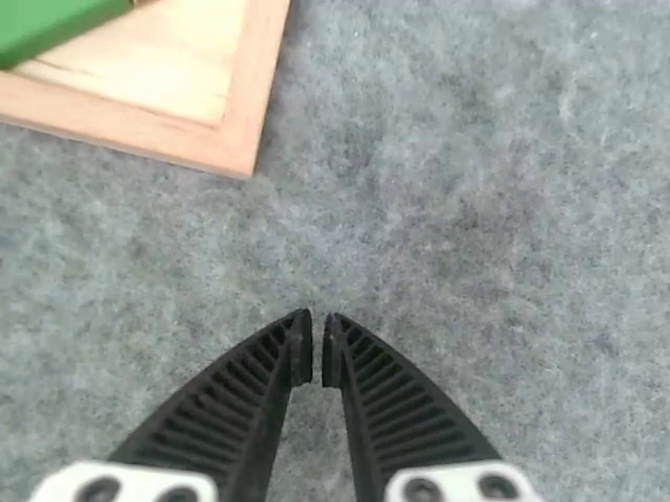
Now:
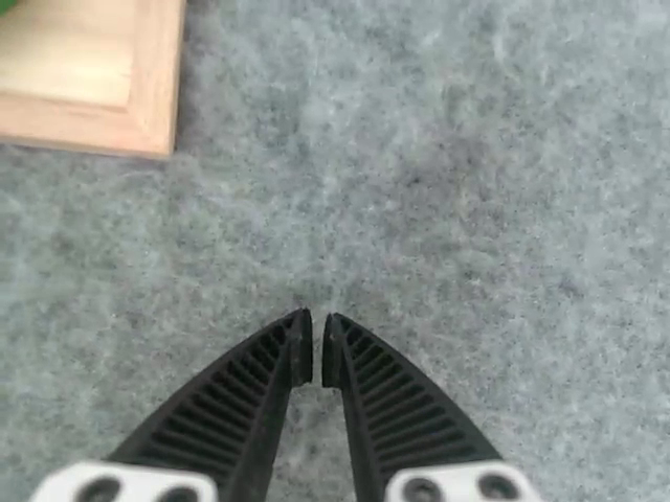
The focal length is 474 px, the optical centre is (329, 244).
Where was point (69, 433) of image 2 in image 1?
[118, 433]
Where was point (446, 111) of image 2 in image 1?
[511, 163]
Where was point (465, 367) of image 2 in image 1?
[499, 411]
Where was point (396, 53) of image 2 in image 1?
[467, 102]
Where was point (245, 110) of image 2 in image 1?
[321, 139]
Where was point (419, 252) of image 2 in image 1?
[468, 294]
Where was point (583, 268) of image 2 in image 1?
[621, 327]
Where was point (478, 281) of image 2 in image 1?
[521, 329]
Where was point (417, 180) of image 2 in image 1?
[474, 225]
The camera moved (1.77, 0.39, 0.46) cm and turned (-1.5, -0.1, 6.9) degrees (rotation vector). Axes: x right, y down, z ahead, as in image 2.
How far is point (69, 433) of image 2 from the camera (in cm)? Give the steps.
Match in image 1: (118, 433)
Lens distortion: small
Without the rotation = (118, 433) rotated by (1.5, 0.1, -6.9) degrees = (144, 442)
Disparity in x = 144 - 69 = 75 px
Pixels from centre = 144 - 329 = -185 px
Depth = (focal length * move right - pixels from centre * move ahead) / disparity = (474 * 1.77 - (-185) * 0.46) / 75 = (838.98 - (-85.1)) / 75 = 924.08 / 75 = 12.3 cm
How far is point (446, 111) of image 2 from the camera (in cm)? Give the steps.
Match in image 1: (511, 163)
Lens distortion: small
Without the rotation = (511, 163) rotated by (1.5, 0.1, -6.9) degrees = (501, 129)
Disparity in x = 501 - 446 = 55 px
Pixels from centre = 501 - 329 = 172 px
Depth = (focal length * move right - pixels from centre * move ahead) / disparity = (474 * 1.77 - 172 * 0.46) / 55 = (838.98 - 79.12) / 55 = 759.86 / 55 = 13.8 cm
